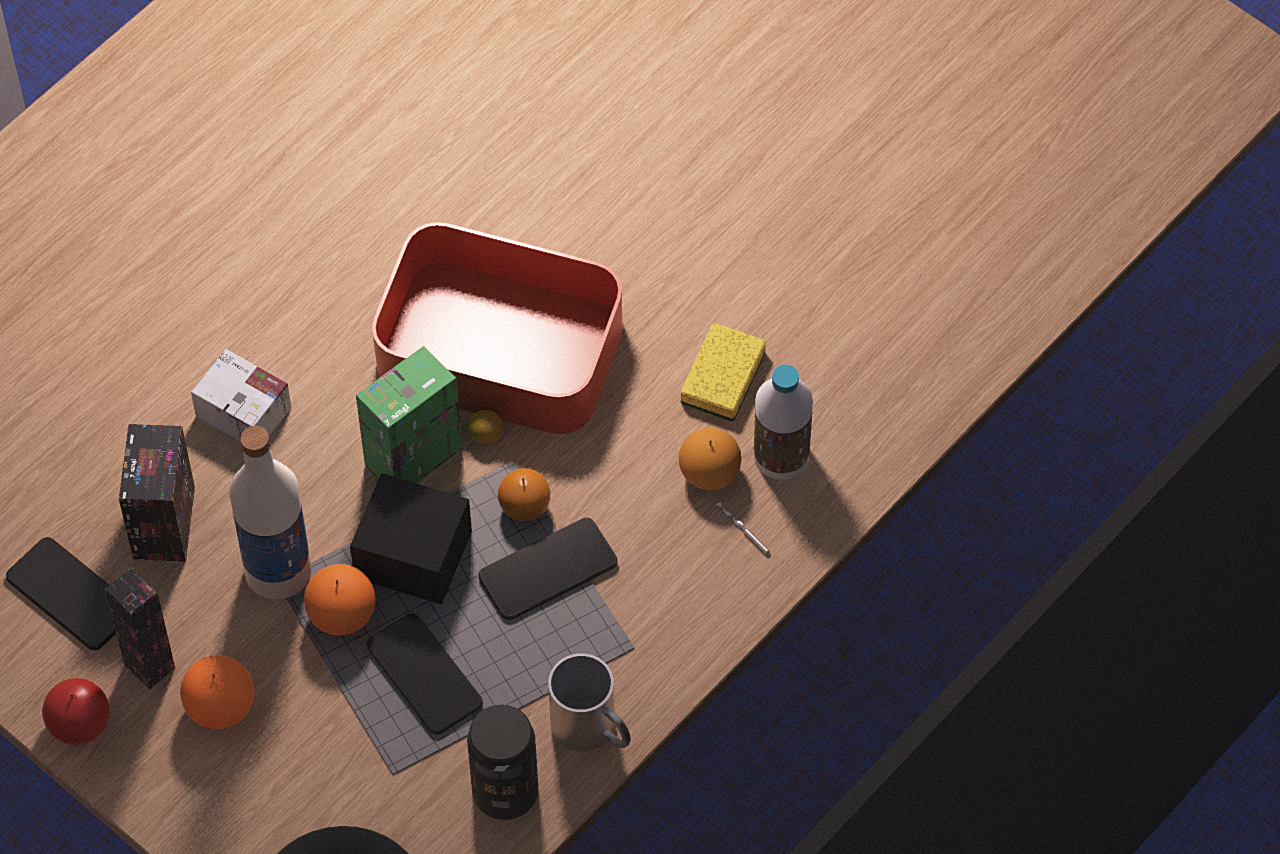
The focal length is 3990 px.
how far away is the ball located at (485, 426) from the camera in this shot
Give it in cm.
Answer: Maybe 459 cm.
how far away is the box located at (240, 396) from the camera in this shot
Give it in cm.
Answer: Maybe 459 cm.
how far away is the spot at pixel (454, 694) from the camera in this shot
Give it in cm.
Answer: Maybe 445 cm.
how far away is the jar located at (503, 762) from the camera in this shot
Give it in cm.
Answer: Maybe 426 cm.
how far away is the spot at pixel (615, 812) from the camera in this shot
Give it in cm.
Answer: Maybe 520 cm.
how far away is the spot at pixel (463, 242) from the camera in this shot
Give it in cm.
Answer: Maybe 469 cm.
